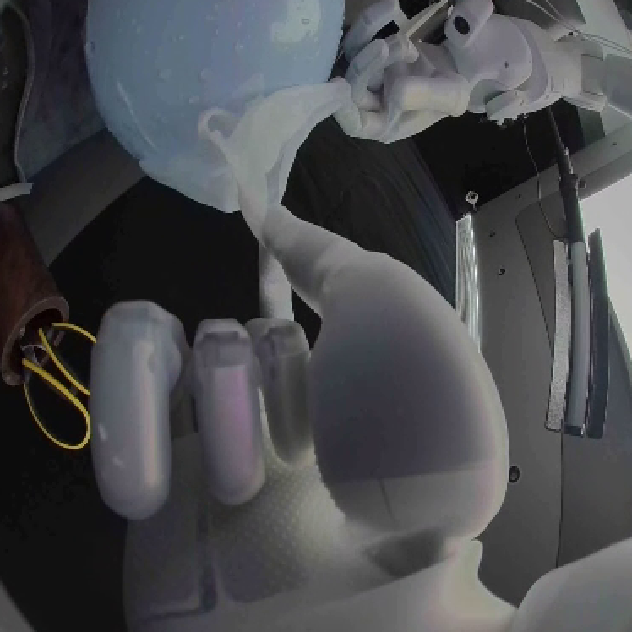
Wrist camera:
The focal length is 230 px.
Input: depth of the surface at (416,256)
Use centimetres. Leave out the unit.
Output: 152.6
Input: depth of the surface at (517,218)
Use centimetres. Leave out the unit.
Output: 174.6
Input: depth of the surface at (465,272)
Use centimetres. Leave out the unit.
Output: 204.5
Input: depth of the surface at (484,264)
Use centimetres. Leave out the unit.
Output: 191.2
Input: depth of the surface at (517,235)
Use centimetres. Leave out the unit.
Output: 167.7
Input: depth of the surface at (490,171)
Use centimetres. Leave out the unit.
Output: 202.6
